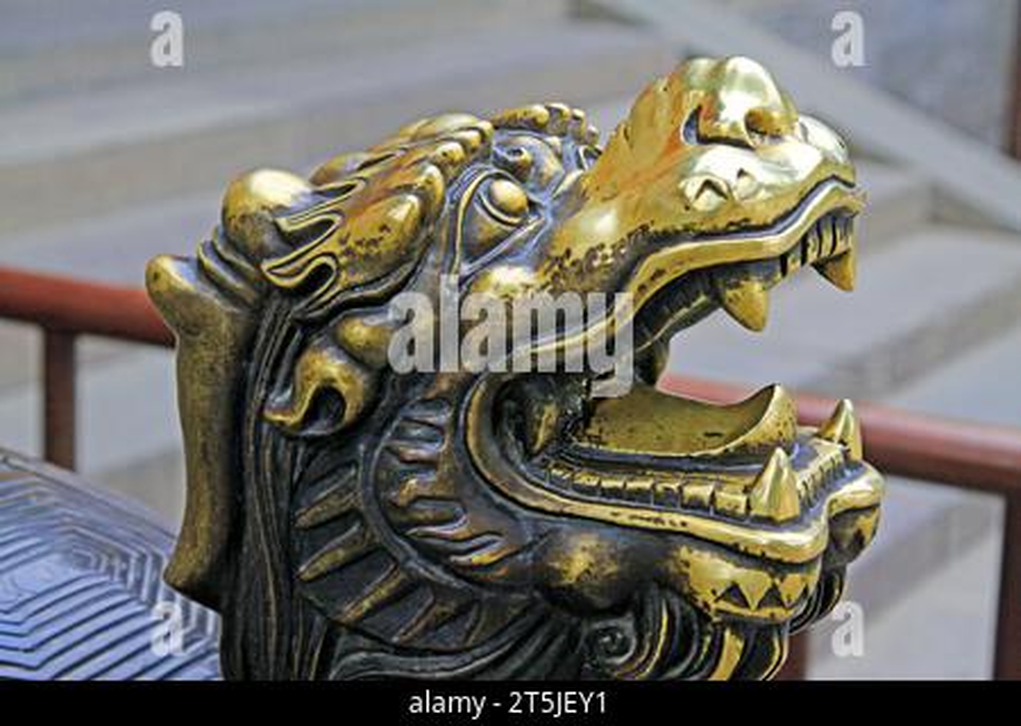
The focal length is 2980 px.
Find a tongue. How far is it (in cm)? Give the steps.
Position in the image: (690, 425)
Edge pixels: (579, 434), (795, 423)
Span in pixels = √((795 − 579)² + (434 − 423)²) = 216 px
Actual span ≈ 13.9 cm
Distance from the camera = focal length × actual span ÷ span in pixels = 2980 × 13.9 ÷ 216 = 191.8 cm
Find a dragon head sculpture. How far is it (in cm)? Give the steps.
Position in the image: (516, 452)
Edge pixels: (189, 507), (849, 282)
Span in pixels = √((849 − 189)² + (507 − 282)²) = 697 px
Actual span ≈ 44.1 cm
Distance from the camera = focal length × actual span ÷ span in pixels = 2980 × 44.1 ÷ 697 = 188.5 cm
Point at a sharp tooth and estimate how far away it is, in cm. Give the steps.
Position in the image: (777, 491)
Edge pixels: (774, 520), (779, 450)
Span in pixels = √((779 − 774)² + (520 − 450)²) = 70 px
Actual span ≈ 4.4 cm
Distance from the camera = focal length × actual span ÷ span in pixels = 2980 × 4.4 ÷ 70 = 187.3 cm
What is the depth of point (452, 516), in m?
1.882
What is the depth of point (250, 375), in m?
1.917
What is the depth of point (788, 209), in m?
1.837
